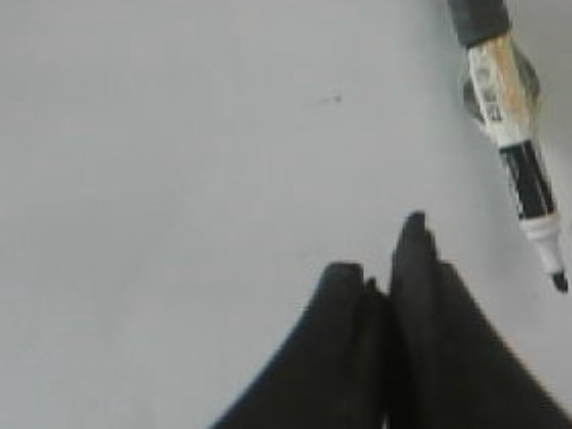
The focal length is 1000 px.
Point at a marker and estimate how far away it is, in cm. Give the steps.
Location: (499, 80)
Endpoints: (476, 121), (536, 106)
Span in the image = sqrt((536 - 476)**2 + (121 - 106)**2) = 62 px
True span ~ 2.2 cm
Depth = focal length * true span / span in the image = 1000 * 2.2 / 62 = 35.5 cm
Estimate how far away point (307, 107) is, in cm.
38.4
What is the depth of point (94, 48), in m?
0.381
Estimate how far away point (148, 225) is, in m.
0.389
